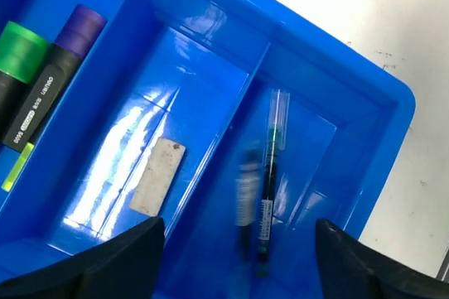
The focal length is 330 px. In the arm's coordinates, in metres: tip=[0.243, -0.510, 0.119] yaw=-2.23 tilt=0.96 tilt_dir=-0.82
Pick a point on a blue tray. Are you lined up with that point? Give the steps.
Blue tray: at (183, 67)
Spot straight below the gripper: (216, 217)
Error right in the picture ≈ -0.026 m
Error up in the picture ≈ 0.110 m
Picture right, in the arm's axes = (cos(yaw), sin(yaw)) = (cos(-2.23), sin(-2.23)) = (-0.612, -0.790)
Picture up, in the arm's axes = (-sin(yaw), cos(yaw)) = (0.790, -0.612)
Move = error right * picture right + error up * picture up = -0.026 * (-0.612, -0.790) + 0.110 * (0.790, -0.612) = (0.103, -0.047) m
Goal = tip + move = (0.243, -0.510) + (0.103, -0.047) = (0.346, -0.557) m
Length of the move = sqrt(0.103^2 + (-0.047)^2) = 0.113 m
Lined up (within 0.02 m)? 0.113 >= 0.02, so no
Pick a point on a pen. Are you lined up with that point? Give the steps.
Pen: at (277, 127)
Spot straight below the gripper: (216, 217)
Error right in the picture ≈ 0.044 m
Error up in the picture ≈ 0.069 m
Picture right, in the arm's axes = (cos(yaw), sin(yaw)) = (cos(-2.23), sin(-2.23)) = (-0.612, -0.790)
Picture up, in the arm's axes = (-sin(yaw), cos(yaw)) = (0.790, -0.612)
Move = error right * picture right + error up * picture up = 0.044 * (-0.612, -0.790) + 0.069 * (0.790, -0.612) = (0.028, -0.077) m
Goal = tip + move = (0.243, -0.510) + (0.028, -0.077) = (0.271, -0.587) m
Length of the move = sqrt(0.028^2 + (-0.077)^2) = 0.082 m
Lined up (within 0.02 m)? 0.082 >= 0.02, so no
